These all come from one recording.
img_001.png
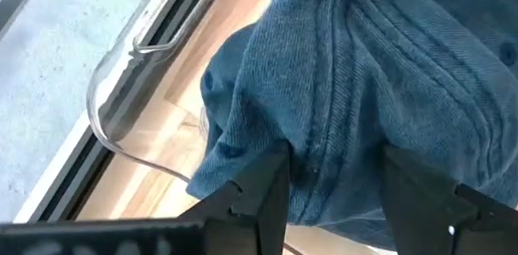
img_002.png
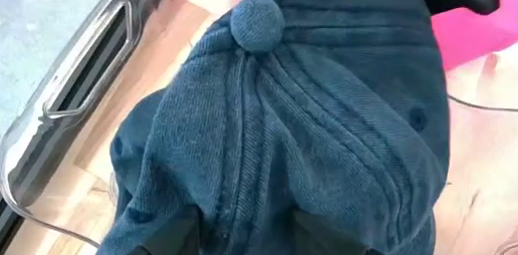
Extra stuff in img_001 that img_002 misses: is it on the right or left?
left

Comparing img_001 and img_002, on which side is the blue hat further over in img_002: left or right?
left

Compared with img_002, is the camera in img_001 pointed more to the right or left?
left

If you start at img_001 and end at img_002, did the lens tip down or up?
up

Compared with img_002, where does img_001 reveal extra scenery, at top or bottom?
bottom

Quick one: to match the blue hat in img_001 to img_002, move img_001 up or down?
down

